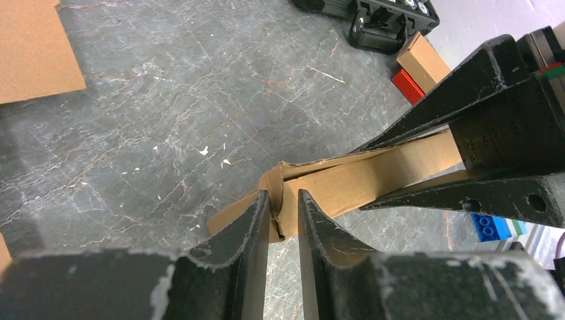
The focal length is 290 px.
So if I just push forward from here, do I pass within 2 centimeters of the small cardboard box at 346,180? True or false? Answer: false
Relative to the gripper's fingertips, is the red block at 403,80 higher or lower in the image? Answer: The red block at 403,80 is higher in the image.
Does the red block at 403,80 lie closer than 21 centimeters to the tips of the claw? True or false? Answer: false
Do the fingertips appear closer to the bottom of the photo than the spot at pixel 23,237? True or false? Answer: False.
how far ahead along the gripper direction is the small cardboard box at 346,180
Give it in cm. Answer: The approach depth from the fingertips to the small cardboard box at 346,180 is about 2.8 centimeters.
